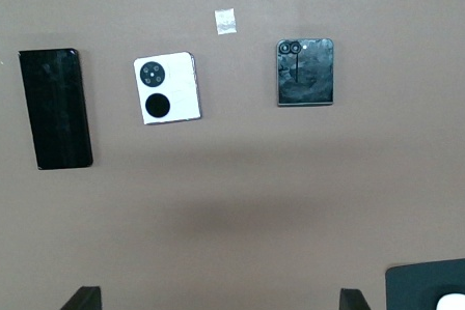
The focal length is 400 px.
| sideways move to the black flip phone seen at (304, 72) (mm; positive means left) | -83 |
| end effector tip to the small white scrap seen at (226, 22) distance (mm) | 409 |
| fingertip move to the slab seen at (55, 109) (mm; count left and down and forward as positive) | [239, -78, 363] |
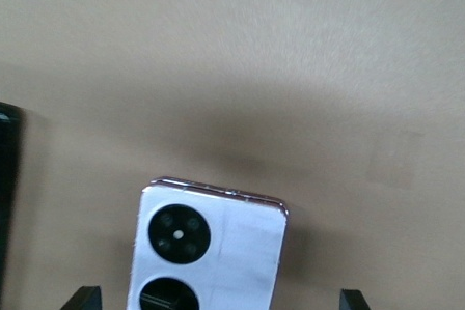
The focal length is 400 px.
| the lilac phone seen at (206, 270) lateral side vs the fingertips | left |
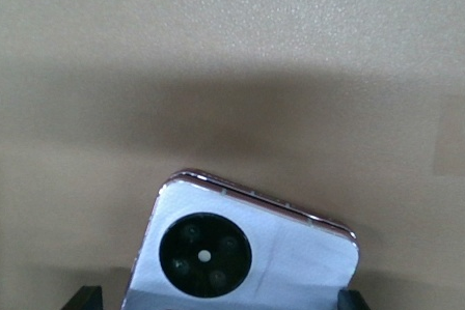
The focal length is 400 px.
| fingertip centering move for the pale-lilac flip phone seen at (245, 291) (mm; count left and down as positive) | [-10, -13] |
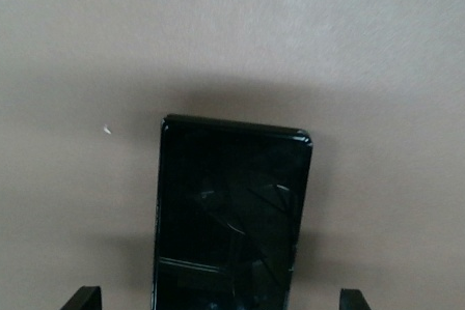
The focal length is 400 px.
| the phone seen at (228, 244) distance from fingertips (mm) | 27 |
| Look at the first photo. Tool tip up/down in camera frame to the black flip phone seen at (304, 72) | up |
